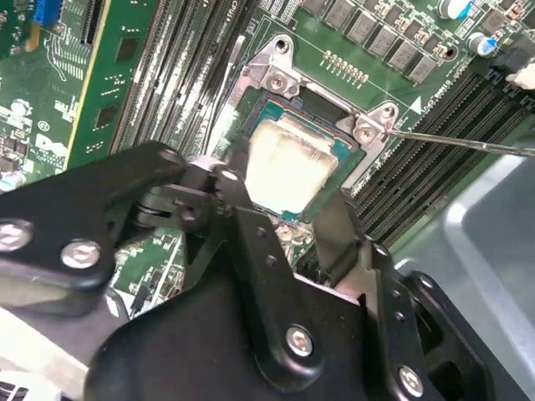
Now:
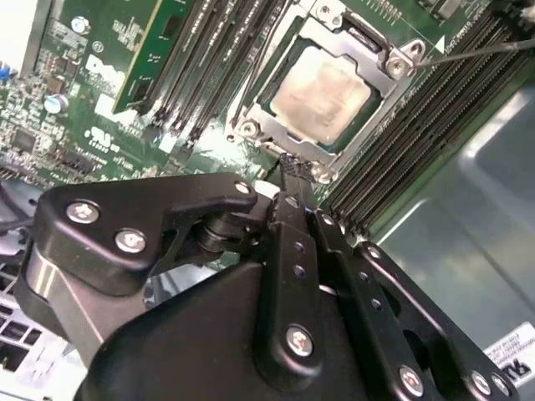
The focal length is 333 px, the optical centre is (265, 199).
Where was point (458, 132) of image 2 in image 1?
[443, 192]
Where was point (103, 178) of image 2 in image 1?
hidden
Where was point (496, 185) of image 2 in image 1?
[481, 262]
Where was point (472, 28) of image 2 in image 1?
[452, 88]
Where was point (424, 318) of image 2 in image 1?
on the gripper
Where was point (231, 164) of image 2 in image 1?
hidden
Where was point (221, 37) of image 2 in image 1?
[168, 110]
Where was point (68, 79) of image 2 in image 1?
[20, 157]
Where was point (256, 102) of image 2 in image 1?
hidden
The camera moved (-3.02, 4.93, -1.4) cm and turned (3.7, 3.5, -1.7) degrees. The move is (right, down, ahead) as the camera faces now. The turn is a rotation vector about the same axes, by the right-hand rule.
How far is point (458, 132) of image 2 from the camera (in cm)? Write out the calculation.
Same point in image 1: (443, 192)
Lens distortion: small
Without the rotation = (443, 192) rotated by (-3.7, -3.5, 1.7) degrees = (418, 218)
Disparity in y = 218 - 132 = 86 px
Pixels from centre = 218 - 199 = 19 px
Depth = (focal length * move down - pixels from centre * move ahead) / disparity = (333 * 4.93 - 19 * (-1.4)) / 86 = (1641.69 - (-26.6)) / 86 = 1668.29 / 86 = 19.4 cm
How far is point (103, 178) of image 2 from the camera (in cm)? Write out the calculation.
Same point in image 1: hidden, so can't triangulate
Depth by eye ~ 20.6 cm
